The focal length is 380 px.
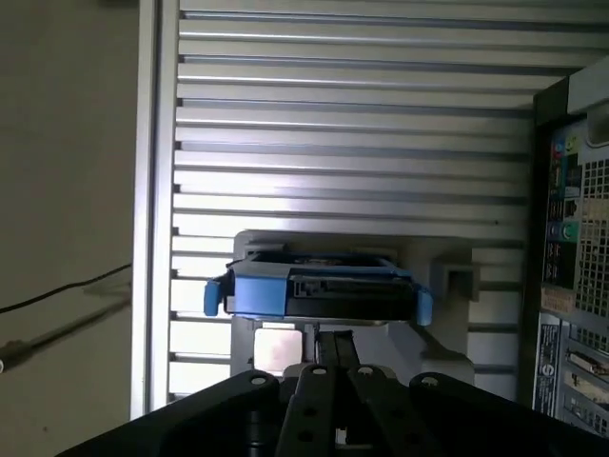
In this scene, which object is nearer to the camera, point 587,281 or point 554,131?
point 587,281

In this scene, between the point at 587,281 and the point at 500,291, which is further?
the point at 500,291

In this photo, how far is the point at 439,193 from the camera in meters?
0.343

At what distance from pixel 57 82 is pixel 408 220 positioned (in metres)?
1.277

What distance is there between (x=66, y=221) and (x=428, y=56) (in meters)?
1.205

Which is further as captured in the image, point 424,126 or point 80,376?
point 80,376

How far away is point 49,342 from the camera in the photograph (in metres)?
1.166

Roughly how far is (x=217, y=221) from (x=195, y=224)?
0.068 ft

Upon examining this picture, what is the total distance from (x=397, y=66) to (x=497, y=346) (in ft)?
0.895

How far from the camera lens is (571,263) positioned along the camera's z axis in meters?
0.286

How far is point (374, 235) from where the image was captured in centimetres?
34.5

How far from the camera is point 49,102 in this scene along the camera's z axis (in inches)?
45.89

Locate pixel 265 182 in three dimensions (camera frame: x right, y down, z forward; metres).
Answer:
(-0.036, -0.047, 0.348)

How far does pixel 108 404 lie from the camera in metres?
1.167

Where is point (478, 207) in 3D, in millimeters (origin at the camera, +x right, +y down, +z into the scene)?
(159, -24, 342)

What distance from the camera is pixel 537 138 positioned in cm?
33.1

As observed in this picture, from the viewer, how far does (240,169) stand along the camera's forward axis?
34.9cm
